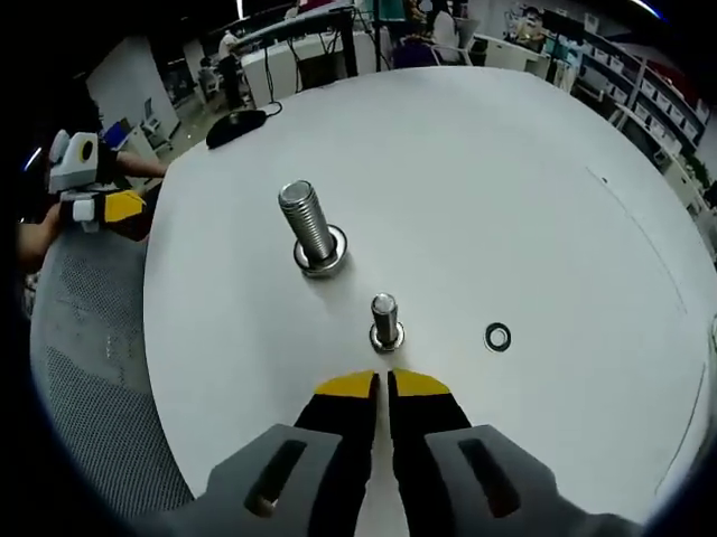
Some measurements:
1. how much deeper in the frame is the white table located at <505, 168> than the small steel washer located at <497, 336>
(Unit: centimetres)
Estimated 7.5cm.
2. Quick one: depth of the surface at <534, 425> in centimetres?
Roughly 9.5cm from the viewpoint.
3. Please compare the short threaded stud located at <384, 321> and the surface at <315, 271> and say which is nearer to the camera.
The short threaded stud located at <384, 321> is closest.
